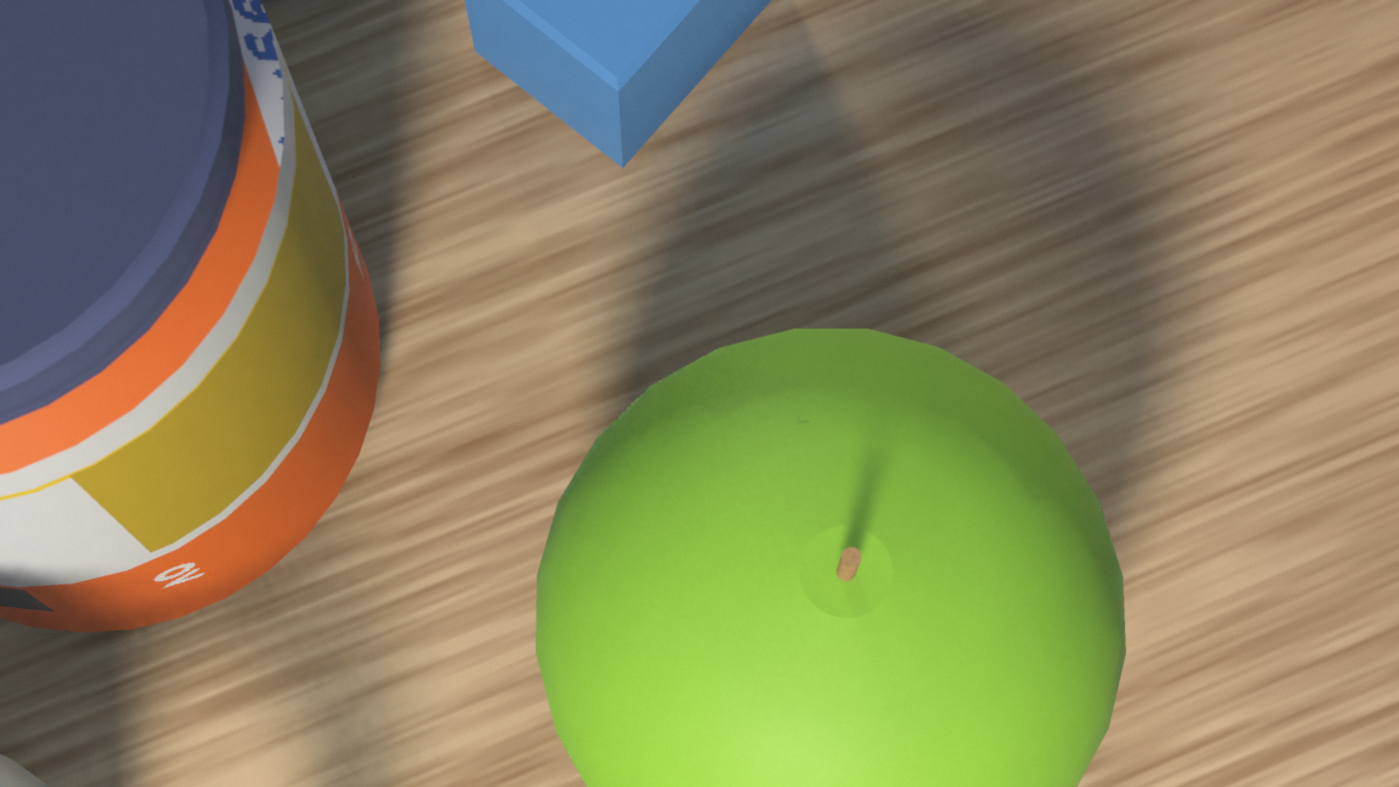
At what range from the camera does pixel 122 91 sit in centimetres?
28.8

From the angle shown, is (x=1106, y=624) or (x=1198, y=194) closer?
(x=1106, y=624)

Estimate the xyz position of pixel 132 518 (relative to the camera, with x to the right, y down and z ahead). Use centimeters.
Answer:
(-7.4, 1.6, 33.7)

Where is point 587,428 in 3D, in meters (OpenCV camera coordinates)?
(-0.018, 0.006, 0.413)

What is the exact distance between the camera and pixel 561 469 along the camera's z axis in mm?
411

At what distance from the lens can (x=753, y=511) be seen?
0.333 metres

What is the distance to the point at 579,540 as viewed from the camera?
348mm

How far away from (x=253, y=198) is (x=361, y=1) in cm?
13.4

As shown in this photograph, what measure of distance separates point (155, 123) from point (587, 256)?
140 millimetres

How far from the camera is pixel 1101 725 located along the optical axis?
1.157 feet

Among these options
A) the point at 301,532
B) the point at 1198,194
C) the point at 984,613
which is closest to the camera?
the point at 984,613

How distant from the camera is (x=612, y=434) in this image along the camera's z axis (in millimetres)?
357

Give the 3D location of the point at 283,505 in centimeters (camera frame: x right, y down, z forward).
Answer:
(-6.1, 1.6, 37.9)

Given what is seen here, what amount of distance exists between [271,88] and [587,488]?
0.075 meters

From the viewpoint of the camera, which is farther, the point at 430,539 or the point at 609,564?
the point at 430,539

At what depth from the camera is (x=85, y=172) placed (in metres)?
0.286

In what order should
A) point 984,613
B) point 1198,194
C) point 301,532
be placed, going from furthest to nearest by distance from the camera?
point 1198,194
point 301,532
point 984,613

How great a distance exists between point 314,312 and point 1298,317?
16.6 cm

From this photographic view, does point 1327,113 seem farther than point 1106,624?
Yes

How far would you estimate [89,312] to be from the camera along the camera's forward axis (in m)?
0.282

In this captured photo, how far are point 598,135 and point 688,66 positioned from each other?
0.060 feet

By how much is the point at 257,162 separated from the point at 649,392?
0.078 metres

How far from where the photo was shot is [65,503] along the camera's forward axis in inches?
12.52
